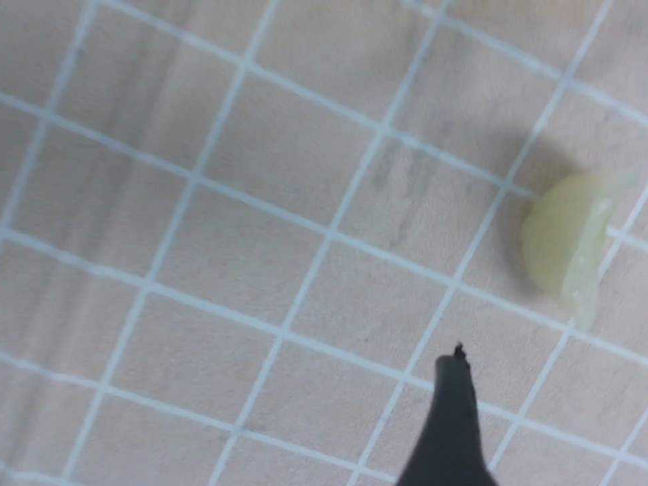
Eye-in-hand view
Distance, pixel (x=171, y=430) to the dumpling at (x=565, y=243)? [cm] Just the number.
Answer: 15.0
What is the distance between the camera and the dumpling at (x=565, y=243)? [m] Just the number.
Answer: 0.193
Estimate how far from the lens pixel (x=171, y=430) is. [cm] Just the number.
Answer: 22.1
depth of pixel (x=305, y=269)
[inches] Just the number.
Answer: 8.3
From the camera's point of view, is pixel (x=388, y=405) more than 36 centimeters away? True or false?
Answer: False.
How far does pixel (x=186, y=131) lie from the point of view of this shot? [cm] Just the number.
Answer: 19.9
